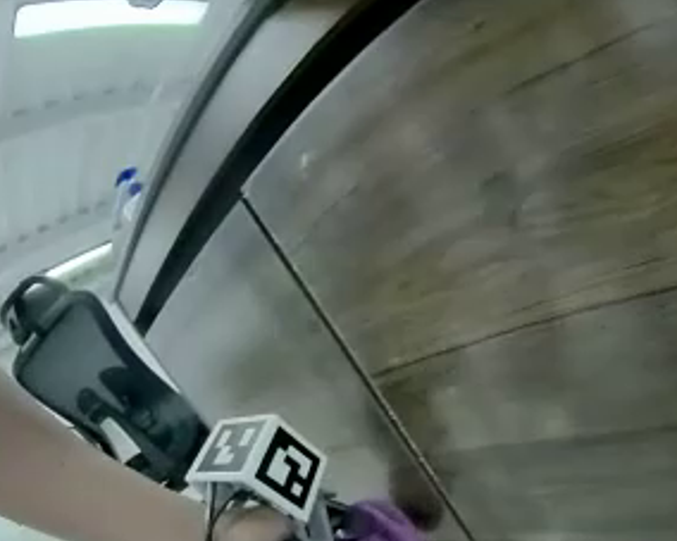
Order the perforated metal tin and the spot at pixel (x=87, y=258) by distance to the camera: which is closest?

I don't see a perforated metal tin.

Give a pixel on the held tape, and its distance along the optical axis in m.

I can't find the held tape in this picture.

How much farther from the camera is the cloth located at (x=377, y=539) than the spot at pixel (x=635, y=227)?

The cloth located at (x=377, y=539) is farther by 0.128 metres.

